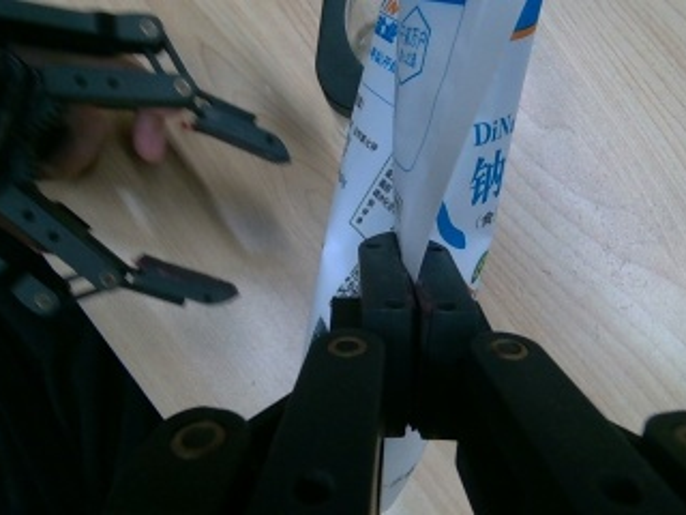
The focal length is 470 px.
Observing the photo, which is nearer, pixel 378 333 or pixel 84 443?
pixel 378 333

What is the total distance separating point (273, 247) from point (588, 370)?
178mm

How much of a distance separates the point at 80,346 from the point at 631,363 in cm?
31.6

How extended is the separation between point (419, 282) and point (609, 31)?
0.735 feet

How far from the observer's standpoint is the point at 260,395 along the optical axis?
0.831ft

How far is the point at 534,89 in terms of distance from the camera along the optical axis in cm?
23.7

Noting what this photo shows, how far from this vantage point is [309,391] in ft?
0.206

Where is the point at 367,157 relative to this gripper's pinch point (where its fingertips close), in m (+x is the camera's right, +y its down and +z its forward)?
(-0.007, -0.034, 0.015)

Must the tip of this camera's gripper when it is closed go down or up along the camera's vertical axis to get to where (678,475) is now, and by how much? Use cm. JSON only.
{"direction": "down", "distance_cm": 1.9}

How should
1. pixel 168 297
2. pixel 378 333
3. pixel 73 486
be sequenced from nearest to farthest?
pixel 378 333 < pixel 168 297 < pixel 73 486

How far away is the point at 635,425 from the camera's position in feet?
0.777

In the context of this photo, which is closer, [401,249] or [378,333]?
[378,333]

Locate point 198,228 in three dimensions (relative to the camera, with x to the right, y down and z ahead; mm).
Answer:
(-78, -16, 254)

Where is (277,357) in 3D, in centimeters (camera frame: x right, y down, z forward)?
(-3.5, 5.4, 25.2)

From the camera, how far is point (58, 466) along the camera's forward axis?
27.7 centimetres

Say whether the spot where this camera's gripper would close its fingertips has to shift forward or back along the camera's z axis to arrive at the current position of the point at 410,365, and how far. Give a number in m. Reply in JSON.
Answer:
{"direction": "back", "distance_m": 0.030}

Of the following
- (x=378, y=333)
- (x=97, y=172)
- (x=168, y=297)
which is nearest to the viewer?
(x=378, y=333)

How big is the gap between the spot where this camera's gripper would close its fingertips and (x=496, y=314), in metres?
0.148

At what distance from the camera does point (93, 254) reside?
0.170 metres

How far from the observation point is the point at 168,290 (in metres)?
0.180

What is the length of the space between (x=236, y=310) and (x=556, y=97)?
202 millimetres

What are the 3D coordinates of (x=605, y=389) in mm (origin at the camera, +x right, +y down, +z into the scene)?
(138, 69, 238)

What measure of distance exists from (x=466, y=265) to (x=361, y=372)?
0.075 m

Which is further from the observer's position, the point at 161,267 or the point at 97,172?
the point at 97,172

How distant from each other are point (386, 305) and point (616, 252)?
8.10 inches

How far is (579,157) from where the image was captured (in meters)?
0.236

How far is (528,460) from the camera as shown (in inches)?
2.12
